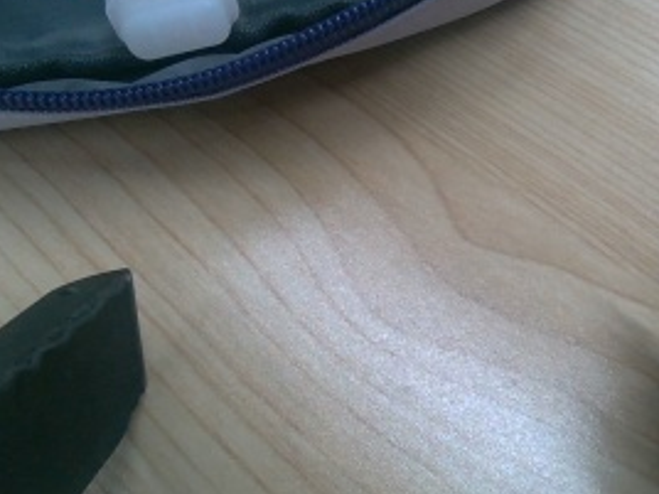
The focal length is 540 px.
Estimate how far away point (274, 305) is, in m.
0.10
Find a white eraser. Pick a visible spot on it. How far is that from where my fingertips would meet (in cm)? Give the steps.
Where the fingertips would meet: pixel (397, 288), depth ≈ 11.2 cm
White eraser: pixel (173, 11), depth ≈ 10.2 cm
Forward = object depth - fingertip depth = 10.2 - 11.2 = -1.0 cm
Right of the fingertips ≈ -4.4 cm
Down from the fingertips ≈ -5.4 cm
Straight-line distance = √(forward² + right² + down²) = √((-1.0)² + (-4.4)² + (-5.4)²) = 7.0 cm
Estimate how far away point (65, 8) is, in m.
0.13
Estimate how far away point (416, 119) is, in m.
0.12
